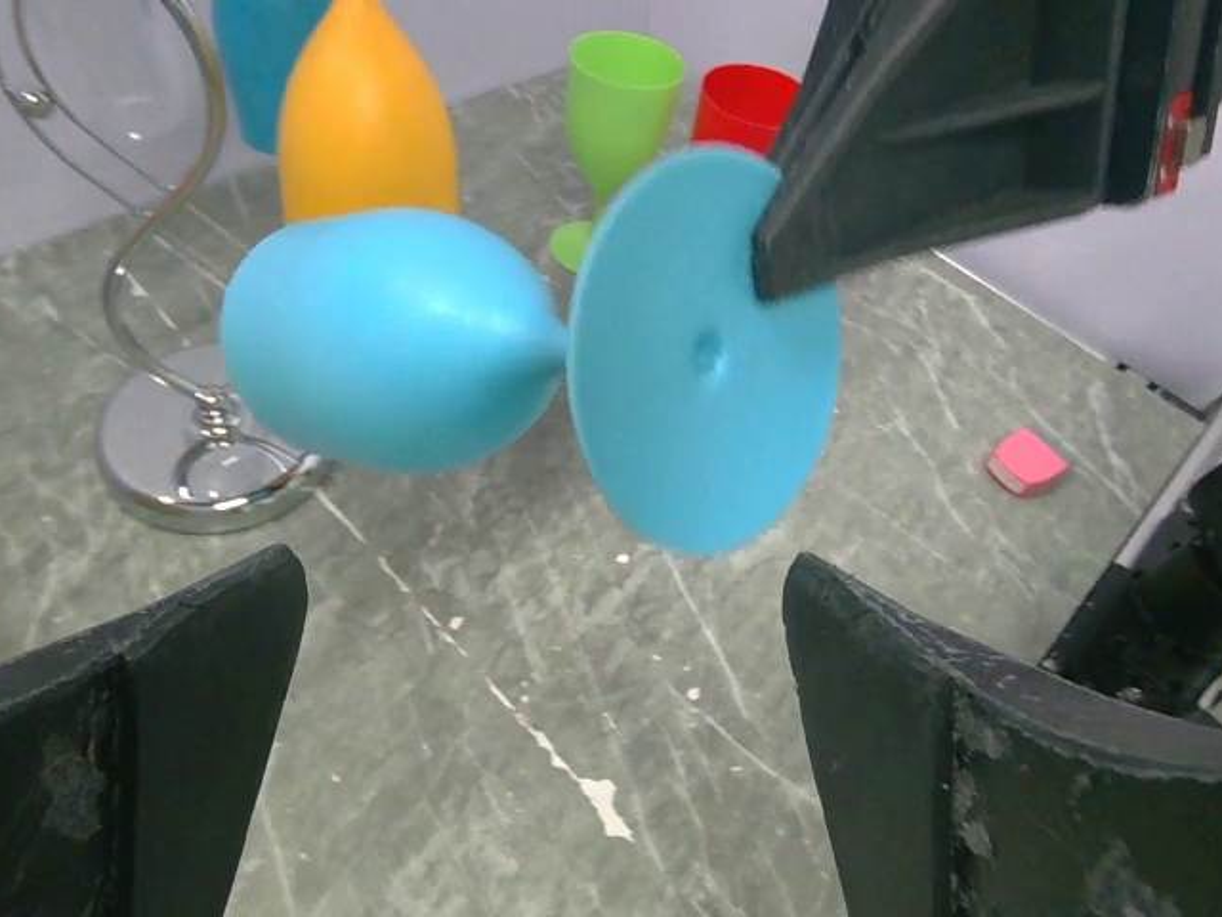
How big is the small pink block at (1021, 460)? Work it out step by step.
Real size ~ 4.3 cm
Edge pixels: (1002, 441), (1046, 485)
Size in the image = sqrt((1046 - 1002)**2 + (485 - 441)**2) = 62 px
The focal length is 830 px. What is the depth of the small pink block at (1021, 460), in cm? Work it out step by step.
Distance from the camera = focal length * real size / size in the image = 830 * 4.3 / 62 = 57.6 cm
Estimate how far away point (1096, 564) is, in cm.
57.0
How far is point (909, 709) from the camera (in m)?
0.092
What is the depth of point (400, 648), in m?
0.463
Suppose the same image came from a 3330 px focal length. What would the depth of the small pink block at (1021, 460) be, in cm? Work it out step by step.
Distance from the camera = focal length * real size / size in the image = 3330 * 4.3 / 62 = 231.0 cm
